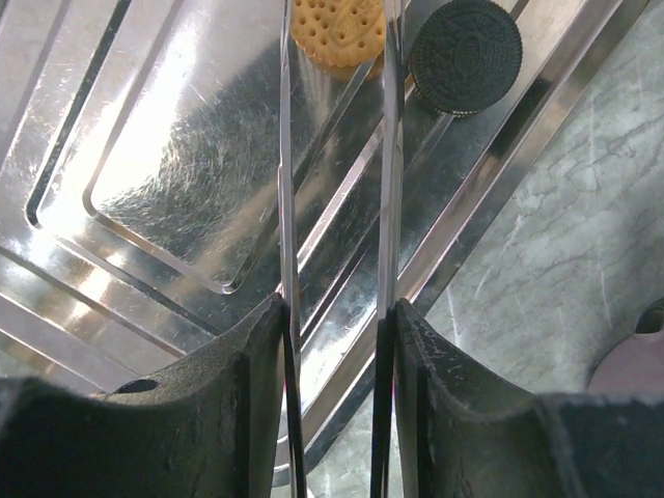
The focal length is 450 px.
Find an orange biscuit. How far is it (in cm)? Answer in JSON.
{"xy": [338, 26], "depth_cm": 18.3}
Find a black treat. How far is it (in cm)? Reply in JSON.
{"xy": [467, 44], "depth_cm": 18.5}
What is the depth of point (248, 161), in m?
0.215
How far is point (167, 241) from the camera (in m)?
0.225
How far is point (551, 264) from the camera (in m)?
0.220
